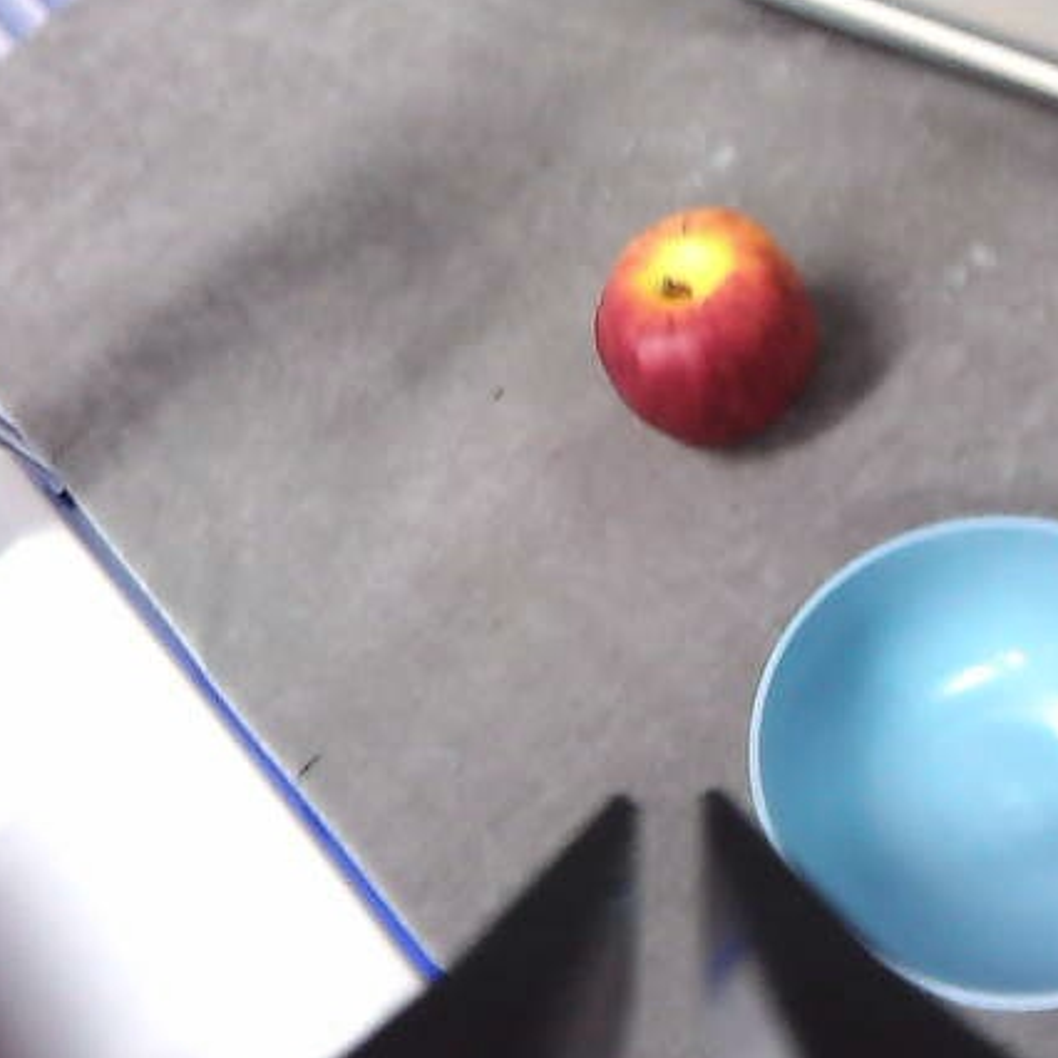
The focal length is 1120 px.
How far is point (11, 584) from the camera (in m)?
0.476
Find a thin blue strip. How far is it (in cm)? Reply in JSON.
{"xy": [103, 550], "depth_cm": 47.8}
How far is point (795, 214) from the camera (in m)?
0.441
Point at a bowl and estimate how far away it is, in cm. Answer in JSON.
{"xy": [1012, 736], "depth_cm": 32.0}
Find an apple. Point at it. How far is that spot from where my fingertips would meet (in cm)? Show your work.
Where the fingertips would meet: at (674, 829), depth ≈ 12.3 cm
Apple: at (704, 314), depth ≈ 35.1 cm
Ahead = object depth − fingertip depth = 35.1 − 12.3 = 22.8 cm
Right of the fingertips ≈ 1.1 cm
Down from the fingertips ≈ -10.7 cm
Distance = √(ahead² + right² + down²) = √(22.8² + 1.1² + (-10.7)²) = 25.2 cm
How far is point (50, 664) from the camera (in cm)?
44.8
